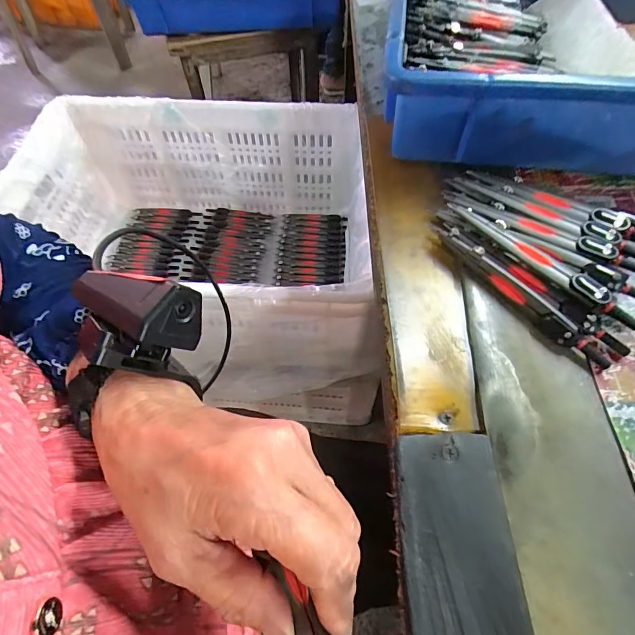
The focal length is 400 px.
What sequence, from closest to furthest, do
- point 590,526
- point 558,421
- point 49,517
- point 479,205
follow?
point 49,517, point 590,526, point 558,421, point 479,205

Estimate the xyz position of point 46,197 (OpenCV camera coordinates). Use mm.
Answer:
(-382, -171, 559)

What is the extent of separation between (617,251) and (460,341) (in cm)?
11.8

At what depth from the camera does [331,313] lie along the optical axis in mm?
434

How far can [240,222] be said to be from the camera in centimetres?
73.4

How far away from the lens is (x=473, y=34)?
0.328 meters

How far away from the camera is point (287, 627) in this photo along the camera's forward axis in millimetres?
145

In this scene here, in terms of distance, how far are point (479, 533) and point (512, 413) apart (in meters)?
0.065

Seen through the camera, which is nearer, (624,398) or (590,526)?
(590,526)

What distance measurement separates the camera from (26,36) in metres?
1.653

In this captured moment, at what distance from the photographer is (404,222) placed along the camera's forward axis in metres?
0.297

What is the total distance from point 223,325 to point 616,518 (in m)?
0.417

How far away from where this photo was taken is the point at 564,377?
23.0 cm

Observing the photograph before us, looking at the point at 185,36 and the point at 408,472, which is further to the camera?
the point at 185,36

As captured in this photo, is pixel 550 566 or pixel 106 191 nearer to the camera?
pixel 550 566

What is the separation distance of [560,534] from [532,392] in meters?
0.069

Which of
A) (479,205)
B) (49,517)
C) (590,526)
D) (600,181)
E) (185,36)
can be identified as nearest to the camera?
(49,517)

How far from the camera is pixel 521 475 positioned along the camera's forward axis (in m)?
0.204

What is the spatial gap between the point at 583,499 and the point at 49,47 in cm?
247.3

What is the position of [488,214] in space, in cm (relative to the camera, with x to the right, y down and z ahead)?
(12.0, -7.3, 27.5)

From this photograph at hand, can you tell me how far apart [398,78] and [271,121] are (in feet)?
1.213

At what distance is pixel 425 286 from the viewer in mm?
263

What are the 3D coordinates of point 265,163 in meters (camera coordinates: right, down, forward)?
(-0.086, -0.257, 0.653)
